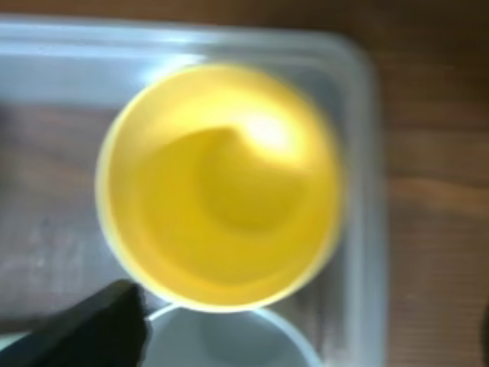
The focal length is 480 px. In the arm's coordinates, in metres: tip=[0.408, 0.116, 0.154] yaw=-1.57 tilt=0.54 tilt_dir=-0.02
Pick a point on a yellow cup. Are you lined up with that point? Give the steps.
Yellow cup: pixel (250, 248)
Where the gripper would land: (305, 276)
Error right in the image ≈ -0.019 m
Error up in the image ≈ 0.008 m
Image right, in the arm's axes = (cos(yaw), sin(yaw)) = (cos(-1.57), sin(-1.57)) = (0.001, -1.000)
Image up, in the arm's axes = (-sin(yaw), cos(yaw)) = (1.000, 0.001)
Move = error right · image right + error up · image up = -0.019 · (0.001, -1.000) + 0.008 · (1.000, 0.001) = (0.008, 0.019) m
Goal = tip + move = (0.408, 0.116) + (0.008, 0.019) = (0.416, 0.135) m
Length of the move = √(0.008² + 0.019²) = 0.021 m
Lined up (within 0.02 m)? 0.021 ≥ 0.02, so no
